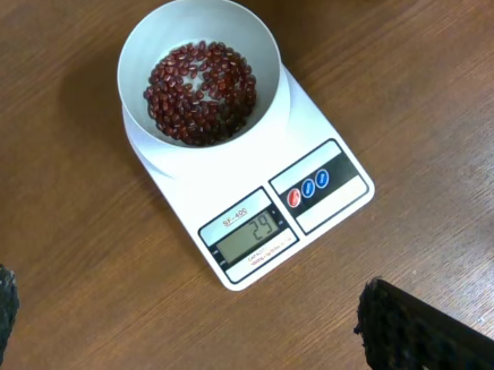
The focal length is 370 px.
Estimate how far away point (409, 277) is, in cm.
30.8
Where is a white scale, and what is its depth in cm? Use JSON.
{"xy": [255, 213], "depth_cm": 31.0}
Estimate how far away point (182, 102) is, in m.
0.305
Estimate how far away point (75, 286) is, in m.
0.332
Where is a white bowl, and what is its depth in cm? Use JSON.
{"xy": [197, 18], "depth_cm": 29.4}
